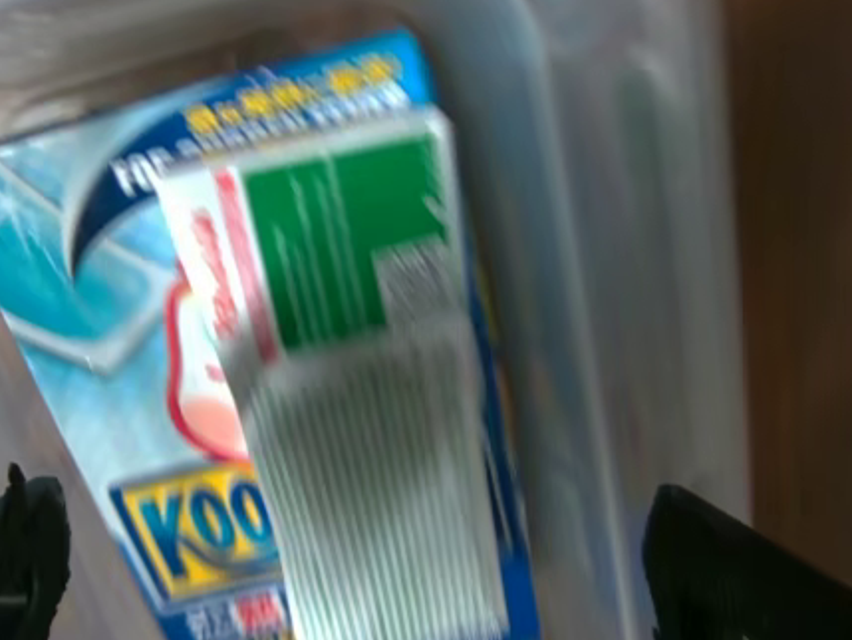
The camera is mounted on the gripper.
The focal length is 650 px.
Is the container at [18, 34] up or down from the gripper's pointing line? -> The gripper should go up.
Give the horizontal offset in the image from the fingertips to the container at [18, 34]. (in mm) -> Roughly 80 mm left for the container at [18, 34].
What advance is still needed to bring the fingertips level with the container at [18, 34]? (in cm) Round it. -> 9 cm along the approach axis.
